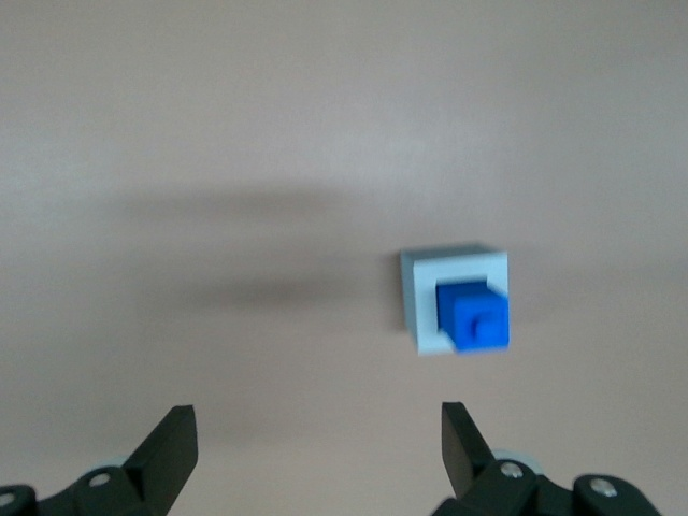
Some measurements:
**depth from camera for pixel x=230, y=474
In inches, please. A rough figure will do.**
Approximately 20 inches.

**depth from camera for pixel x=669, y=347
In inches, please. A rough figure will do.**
Approximately 20 inches.

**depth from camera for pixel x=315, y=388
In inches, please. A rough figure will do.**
Approximately 20 inches.

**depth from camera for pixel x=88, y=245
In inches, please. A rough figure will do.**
Approximately 18 inches.

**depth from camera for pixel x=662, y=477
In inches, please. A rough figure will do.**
Approximately 21 inches.

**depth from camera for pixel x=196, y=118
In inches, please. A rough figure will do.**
Approximately 17 inches.

